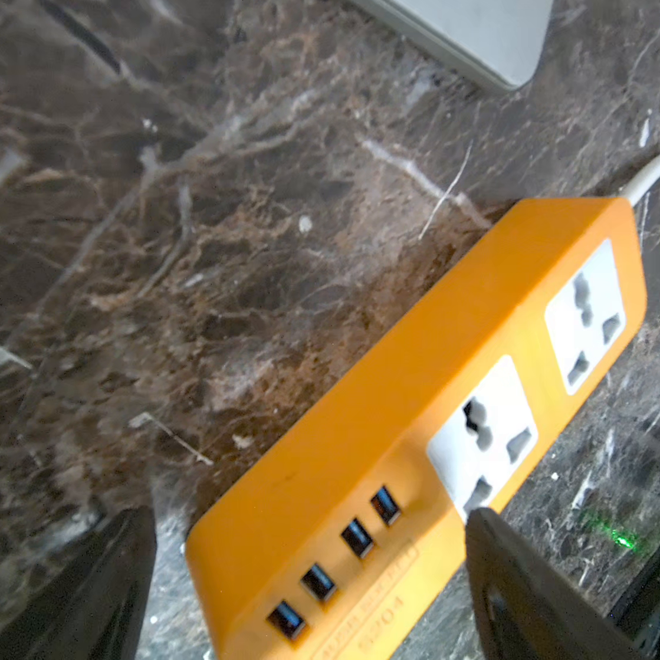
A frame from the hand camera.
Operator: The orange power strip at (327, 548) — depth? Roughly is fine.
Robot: 9 cm
